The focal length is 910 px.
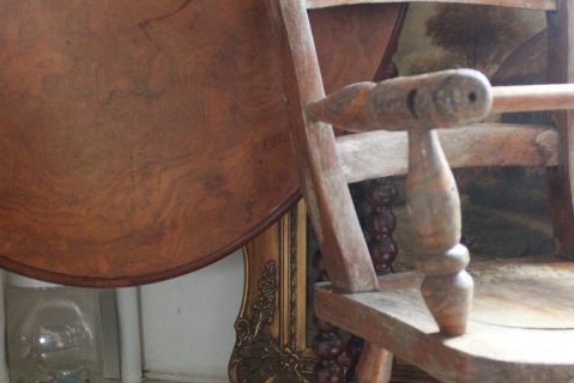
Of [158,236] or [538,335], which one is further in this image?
[158,236]

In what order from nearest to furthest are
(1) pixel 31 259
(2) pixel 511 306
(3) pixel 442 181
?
(3) pixel 442 181
(2) pixel 511 306
(1) pixel 31 259

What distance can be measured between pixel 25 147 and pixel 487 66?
0.88 meters

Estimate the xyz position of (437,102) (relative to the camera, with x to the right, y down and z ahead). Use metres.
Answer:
(0.14, -0.08, 0.88)

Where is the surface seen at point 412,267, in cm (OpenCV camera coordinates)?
(25, 15, 183)

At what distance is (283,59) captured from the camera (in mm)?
1265

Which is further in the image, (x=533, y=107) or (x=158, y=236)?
(x=158, y=236)

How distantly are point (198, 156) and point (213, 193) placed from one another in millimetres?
62

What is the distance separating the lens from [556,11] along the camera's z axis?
1.46 metres

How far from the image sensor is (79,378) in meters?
2.09

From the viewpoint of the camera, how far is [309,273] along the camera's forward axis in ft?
6.21

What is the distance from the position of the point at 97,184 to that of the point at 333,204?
1.27 ft

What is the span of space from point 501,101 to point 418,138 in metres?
0.09

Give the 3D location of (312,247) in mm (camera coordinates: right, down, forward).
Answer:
(52, 116, 1883)

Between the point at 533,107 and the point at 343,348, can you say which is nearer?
the point at 533,107

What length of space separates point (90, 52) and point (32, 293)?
86 centimetres

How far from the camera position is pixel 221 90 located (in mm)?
1427

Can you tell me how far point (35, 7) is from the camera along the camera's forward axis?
4.47ft

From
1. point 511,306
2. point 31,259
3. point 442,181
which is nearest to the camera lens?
point 442,181

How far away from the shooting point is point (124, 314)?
2157mm

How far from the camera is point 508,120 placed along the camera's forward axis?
1.81 meters

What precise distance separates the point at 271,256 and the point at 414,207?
983 mm

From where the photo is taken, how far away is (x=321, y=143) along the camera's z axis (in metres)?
1.23
